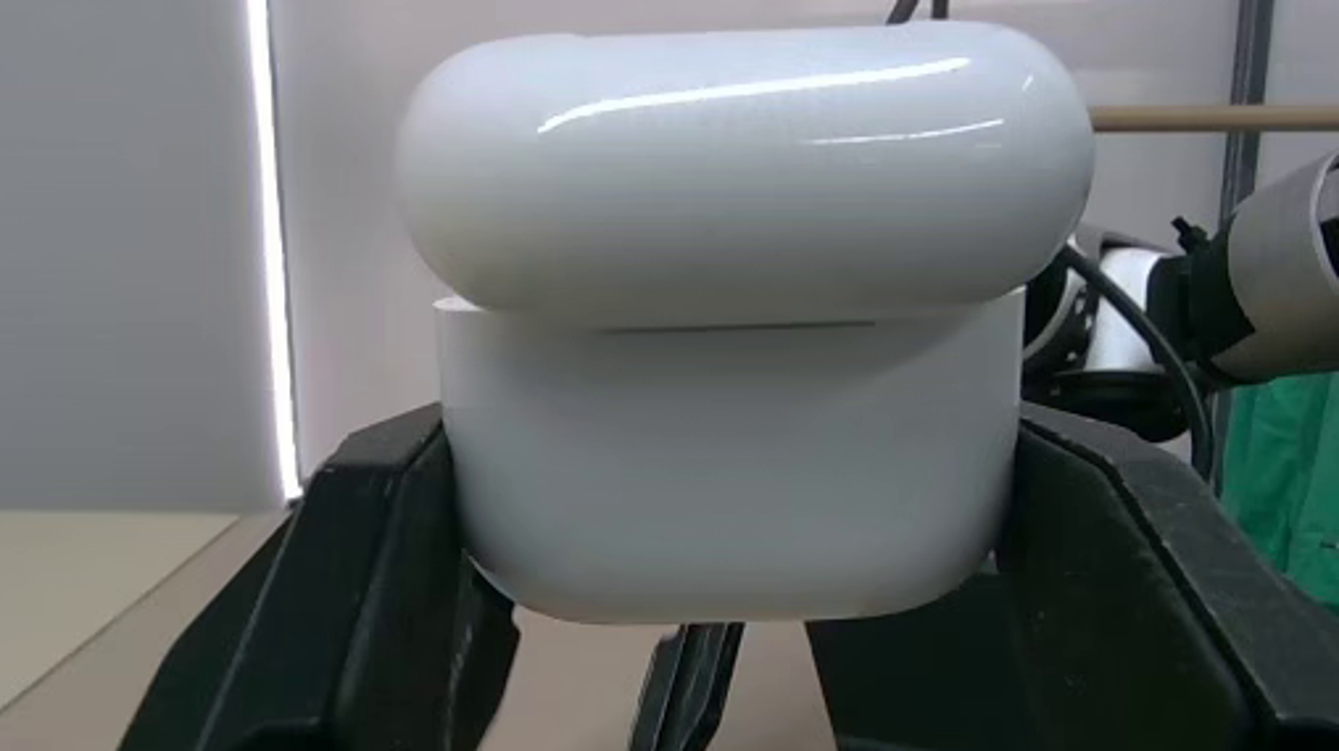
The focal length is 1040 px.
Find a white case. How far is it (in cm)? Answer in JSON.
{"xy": [741, 317], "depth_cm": 8.0}
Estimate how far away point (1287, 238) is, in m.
0.314
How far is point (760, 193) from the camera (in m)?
0.071
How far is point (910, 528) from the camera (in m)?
0.086
